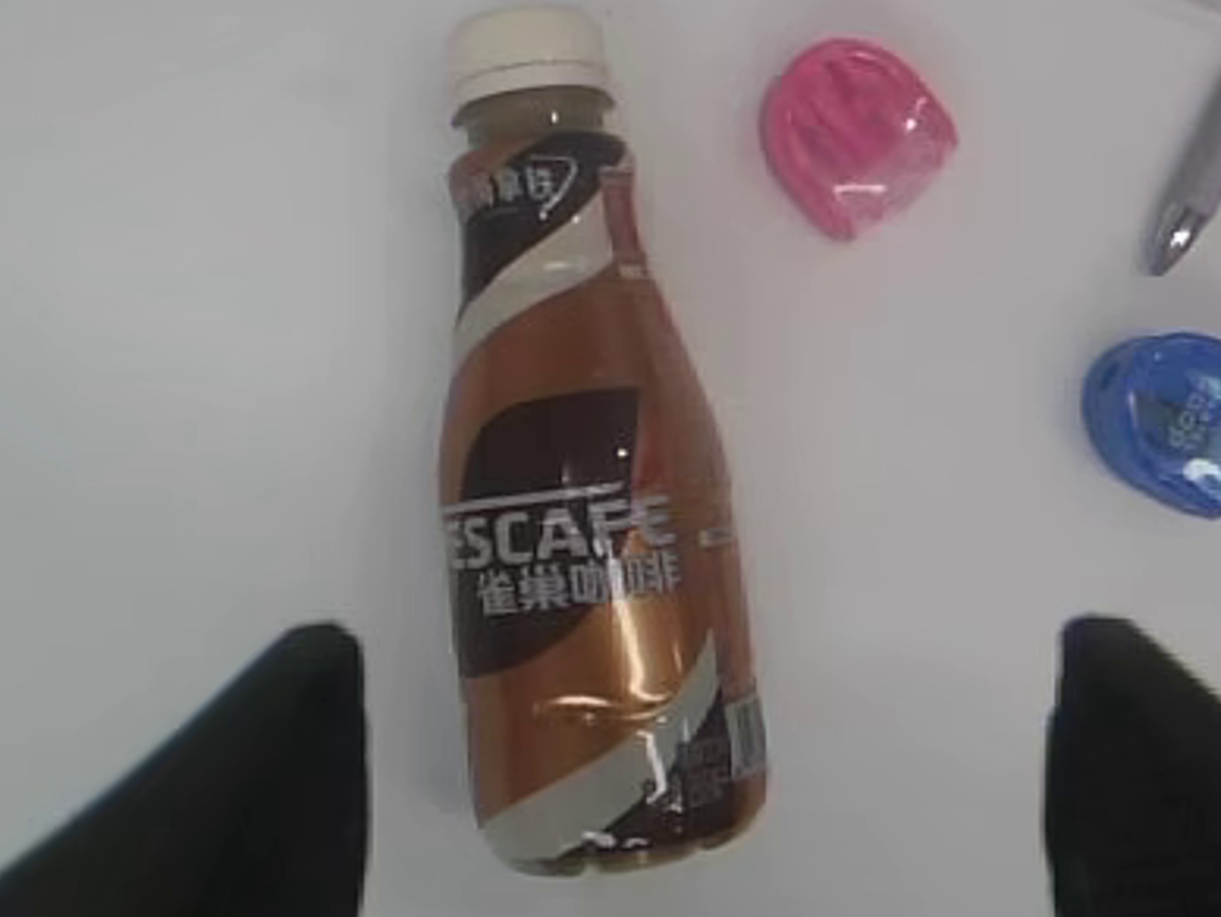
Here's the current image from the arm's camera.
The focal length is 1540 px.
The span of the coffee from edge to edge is 5.3 cm.
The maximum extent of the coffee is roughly 16.4 cm.
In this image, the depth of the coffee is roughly 27.9 cm.
